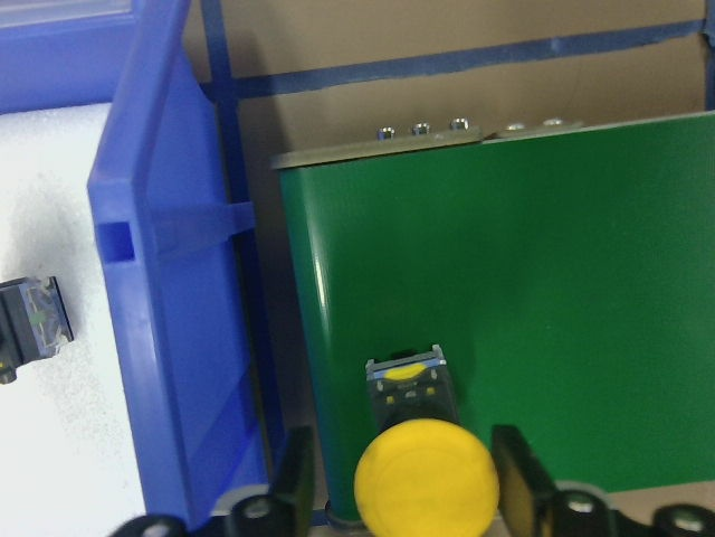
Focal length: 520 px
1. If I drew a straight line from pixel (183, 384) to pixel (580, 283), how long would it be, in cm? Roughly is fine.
15
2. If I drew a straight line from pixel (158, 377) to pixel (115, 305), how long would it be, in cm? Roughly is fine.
2
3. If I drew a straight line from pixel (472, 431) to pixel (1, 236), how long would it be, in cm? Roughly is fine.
23
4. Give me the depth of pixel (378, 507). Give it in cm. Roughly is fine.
15
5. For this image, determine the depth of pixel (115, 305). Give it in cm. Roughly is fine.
14
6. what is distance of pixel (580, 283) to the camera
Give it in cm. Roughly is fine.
20
